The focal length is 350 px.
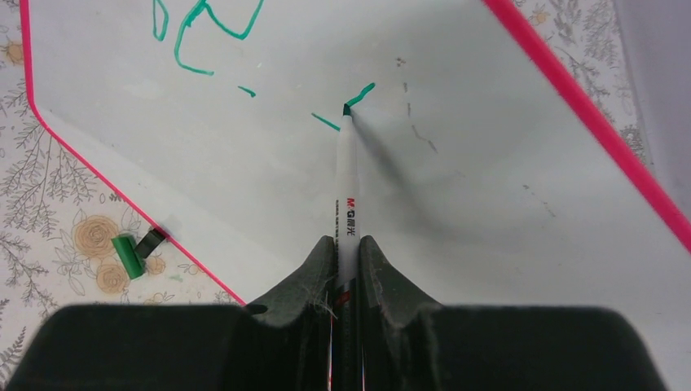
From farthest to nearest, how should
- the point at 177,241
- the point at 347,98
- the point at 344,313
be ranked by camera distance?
the point at 177,241, the point at 347,98, the point at 344,313

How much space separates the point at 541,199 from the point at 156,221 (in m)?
0.287

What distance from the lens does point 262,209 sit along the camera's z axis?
23.0cm

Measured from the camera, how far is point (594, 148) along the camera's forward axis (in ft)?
0.416

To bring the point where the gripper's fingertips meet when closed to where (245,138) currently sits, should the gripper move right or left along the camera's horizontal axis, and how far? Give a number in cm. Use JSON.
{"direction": "left", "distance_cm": 5.7}

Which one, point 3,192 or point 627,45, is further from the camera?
point 627,45

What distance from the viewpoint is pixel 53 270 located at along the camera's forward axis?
12.52 inches

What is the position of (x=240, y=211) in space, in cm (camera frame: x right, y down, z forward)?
(-7.4, 0.8, 24.1)

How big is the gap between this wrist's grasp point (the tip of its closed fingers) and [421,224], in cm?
4.9

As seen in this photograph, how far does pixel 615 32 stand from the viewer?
1.299 feet

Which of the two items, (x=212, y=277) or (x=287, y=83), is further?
(x=212, y=277)

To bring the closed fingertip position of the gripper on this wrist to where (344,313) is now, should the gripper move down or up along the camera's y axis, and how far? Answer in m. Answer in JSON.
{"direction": "down", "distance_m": 0.018}

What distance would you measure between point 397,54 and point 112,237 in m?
0.318

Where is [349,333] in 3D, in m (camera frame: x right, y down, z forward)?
(0.000, 0.041, 0.108)

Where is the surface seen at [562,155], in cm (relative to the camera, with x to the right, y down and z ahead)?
(8.1, -1.7, 13.2)

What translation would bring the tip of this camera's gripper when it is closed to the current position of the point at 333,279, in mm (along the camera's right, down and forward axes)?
(-4, 7, -36)

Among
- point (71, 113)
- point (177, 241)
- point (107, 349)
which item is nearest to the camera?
point (107, 349)

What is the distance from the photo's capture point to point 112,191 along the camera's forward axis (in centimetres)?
32.3

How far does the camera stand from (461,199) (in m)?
0.161

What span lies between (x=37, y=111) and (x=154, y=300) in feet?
0.611

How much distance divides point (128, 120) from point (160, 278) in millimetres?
164

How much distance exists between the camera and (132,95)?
0.217 m

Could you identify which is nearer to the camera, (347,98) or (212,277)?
(347,98)

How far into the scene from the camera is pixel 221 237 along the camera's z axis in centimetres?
27.2

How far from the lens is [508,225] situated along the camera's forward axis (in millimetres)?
159

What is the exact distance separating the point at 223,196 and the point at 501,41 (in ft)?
0.622

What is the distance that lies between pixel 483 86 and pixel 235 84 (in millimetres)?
118
